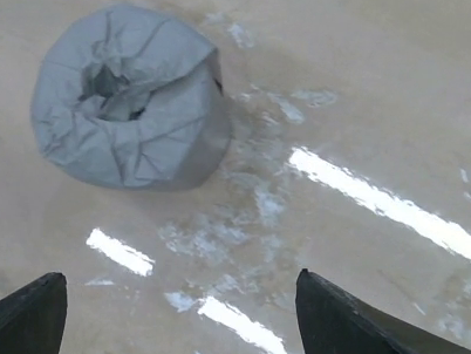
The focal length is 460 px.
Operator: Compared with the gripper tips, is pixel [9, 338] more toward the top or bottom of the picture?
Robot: Pixel [9, 338] is closer to the bottom edge than the gripper tips.
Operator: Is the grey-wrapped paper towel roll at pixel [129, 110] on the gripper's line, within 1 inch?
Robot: No.
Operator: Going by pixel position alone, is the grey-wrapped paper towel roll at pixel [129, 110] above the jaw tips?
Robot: Yes.
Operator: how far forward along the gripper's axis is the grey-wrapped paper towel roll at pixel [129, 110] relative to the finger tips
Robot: Around 0.136 meters to go.
